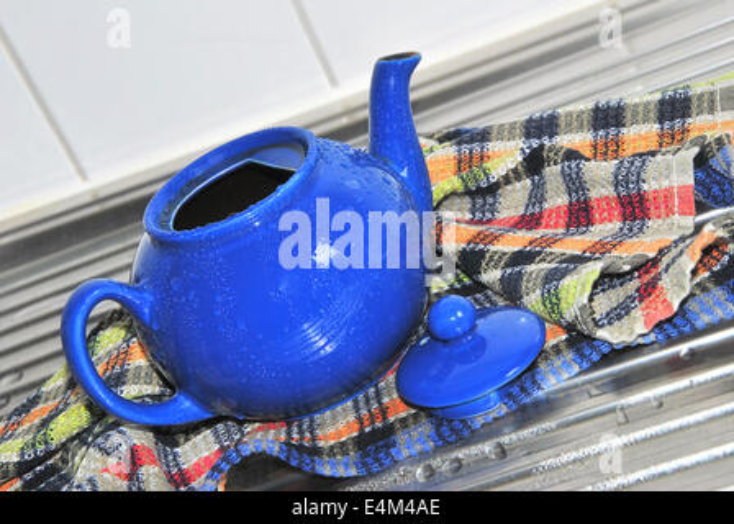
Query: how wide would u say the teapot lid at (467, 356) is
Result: 0.077 m
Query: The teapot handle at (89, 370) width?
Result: 0.046 m
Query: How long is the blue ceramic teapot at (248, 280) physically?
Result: 0.226 m
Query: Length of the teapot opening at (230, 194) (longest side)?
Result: 0.067 m
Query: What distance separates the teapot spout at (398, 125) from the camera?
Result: 0.735 m
